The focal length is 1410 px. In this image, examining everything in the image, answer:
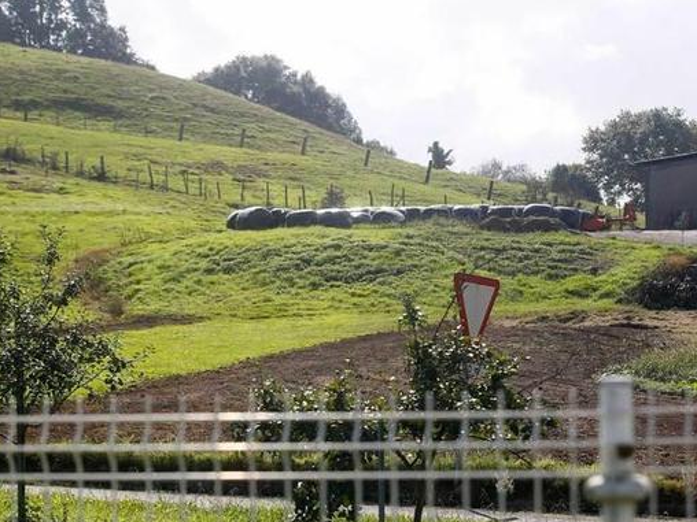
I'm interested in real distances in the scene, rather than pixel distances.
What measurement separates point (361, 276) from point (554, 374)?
1717 cm

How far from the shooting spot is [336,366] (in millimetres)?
22034

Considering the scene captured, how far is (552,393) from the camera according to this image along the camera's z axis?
758 inches

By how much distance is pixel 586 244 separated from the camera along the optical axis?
40311 mm

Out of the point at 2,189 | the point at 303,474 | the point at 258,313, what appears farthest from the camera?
the point at 2,189

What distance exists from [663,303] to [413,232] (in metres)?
13.5

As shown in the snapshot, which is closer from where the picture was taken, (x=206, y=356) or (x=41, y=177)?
(x=206, y=356)

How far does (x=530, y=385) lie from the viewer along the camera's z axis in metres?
20.2

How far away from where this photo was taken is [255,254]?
40942 mm

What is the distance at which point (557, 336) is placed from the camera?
25745 millimetres

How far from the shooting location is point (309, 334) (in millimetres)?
28685

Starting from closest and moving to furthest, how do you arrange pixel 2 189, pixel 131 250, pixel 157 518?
pixel 157 518 → pixel 131 250 → pixel 2 189

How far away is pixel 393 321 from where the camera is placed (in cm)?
3141

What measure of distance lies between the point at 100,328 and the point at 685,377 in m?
14.7

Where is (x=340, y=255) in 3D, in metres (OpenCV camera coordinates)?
(-0.22, -0.16, 40.42)

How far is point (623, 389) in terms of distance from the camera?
3.36 meters

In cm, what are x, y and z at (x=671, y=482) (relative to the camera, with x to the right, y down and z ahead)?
(278, 191, 1210)

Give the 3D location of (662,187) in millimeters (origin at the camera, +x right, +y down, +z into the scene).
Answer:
(12343, -2916, 55668)

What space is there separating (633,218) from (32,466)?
4428 centimetres

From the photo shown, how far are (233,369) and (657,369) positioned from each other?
22.1 ft

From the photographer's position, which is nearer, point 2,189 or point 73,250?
point 73,250

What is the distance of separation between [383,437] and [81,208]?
146ft
